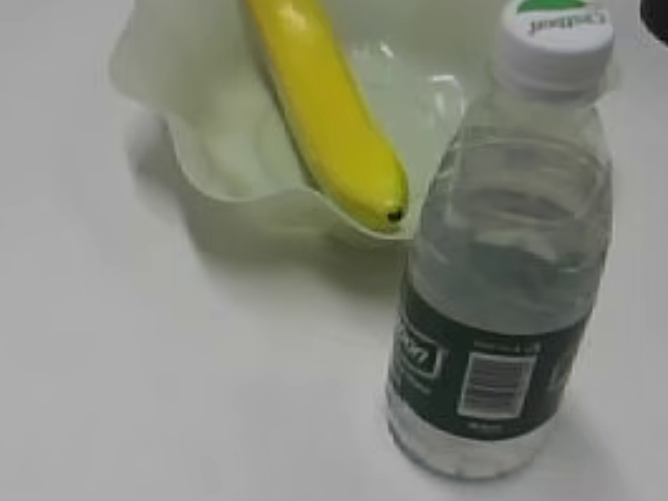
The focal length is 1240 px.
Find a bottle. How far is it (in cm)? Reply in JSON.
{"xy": [507, 253], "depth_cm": 36.0}
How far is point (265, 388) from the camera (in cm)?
45.4
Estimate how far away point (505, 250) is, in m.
0.360
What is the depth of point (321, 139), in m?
0.498
